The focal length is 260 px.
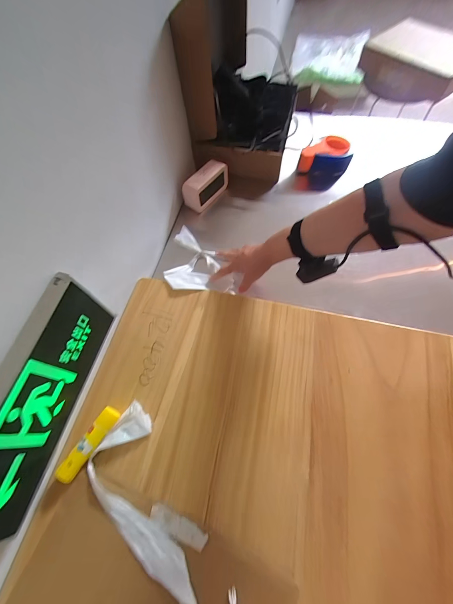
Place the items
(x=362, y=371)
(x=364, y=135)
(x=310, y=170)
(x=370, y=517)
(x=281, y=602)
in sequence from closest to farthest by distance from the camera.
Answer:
(x=281, y=602) < (x=370, y=517) < (x=362, y=371) < (x=310, y=170) < (x=364, y=135)

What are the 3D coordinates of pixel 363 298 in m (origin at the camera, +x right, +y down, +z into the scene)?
(0.321, -0.009, 0.620)

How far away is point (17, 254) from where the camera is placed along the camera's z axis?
707 millimetres

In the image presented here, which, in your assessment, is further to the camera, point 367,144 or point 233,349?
point 367,144

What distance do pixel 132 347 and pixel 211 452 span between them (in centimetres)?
24.4

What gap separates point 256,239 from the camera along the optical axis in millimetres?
1005

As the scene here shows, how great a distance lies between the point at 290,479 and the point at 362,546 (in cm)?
12.7

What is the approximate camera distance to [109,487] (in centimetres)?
41.7

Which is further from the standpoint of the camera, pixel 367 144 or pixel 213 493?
pixel 367 144

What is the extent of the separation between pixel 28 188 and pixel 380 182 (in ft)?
2.671

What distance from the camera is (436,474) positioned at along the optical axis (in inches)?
17.04

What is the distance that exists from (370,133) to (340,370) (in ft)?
3.455

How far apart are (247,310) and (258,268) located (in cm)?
9.2

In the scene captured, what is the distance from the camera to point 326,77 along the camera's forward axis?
1.916 m

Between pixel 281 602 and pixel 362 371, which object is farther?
pixel 362 371

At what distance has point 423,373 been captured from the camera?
0.486 metres

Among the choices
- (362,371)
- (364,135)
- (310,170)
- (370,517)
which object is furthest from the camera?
(364,135)

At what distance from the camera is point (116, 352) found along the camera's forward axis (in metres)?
0.521

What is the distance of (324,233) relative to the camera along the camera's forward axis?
0.409m

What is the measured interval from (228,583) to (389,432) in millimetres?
336

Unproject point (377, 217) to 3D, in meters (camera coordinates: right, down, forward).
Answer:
(0.188, -0.105, 0.329)

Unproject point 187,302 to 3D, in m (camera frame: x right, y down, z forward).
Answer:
(-0.084, 0.000, 0.564)

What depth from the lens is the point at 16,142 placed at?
628 millimetres
